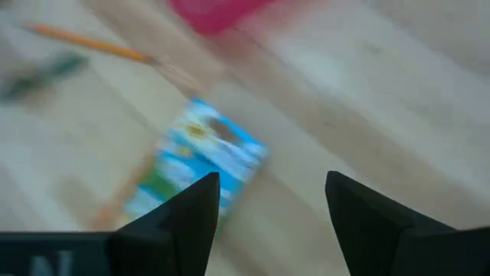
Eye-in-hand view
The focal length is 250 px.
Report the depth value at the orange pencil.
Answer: 33.8cm.
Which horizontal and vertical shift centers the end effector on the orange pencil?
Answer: Left 29.4cm, up 7.8cm.
